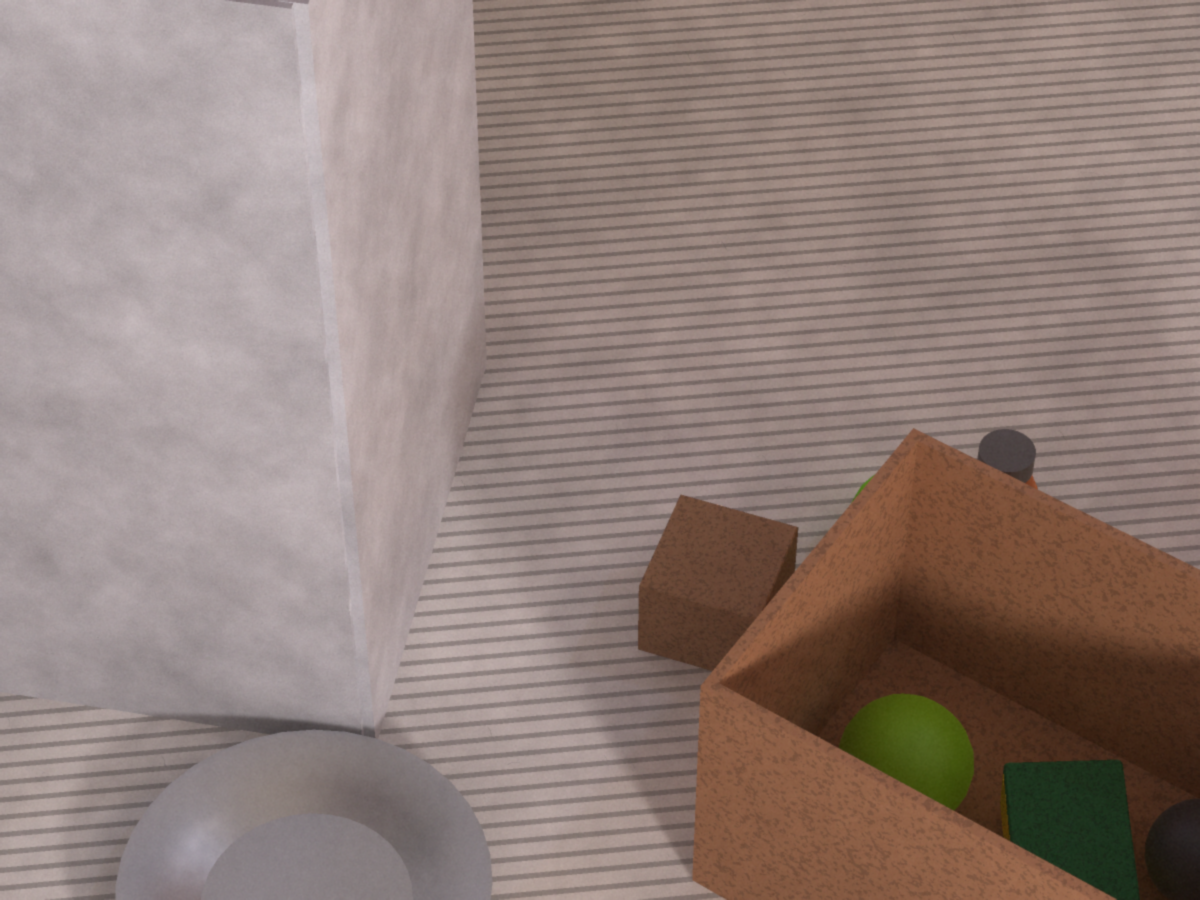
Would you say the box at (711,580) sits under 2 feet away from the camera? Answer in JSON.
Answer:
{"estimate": false}
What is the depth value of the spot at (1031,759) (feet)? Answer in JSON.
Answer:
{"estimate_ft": 5.5}
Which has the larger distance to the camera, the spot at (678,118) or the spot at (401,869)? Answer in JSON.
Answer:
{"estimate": "spot at (678,118)"}
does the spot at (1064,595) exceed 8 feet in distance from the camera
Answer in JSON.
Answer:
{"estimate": false}
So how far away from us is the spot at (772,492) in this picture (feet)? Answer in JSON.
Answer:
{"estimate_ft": 5.9}
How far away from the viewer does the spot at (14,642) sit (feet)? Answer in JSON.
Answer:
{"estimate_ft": 5.5}
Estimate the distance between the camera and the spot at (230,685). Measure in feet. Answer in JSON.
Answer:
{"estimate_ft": 5.4}
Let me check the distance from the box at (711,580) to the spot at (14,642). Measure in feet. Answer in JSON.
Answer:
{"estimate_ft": 1.2}
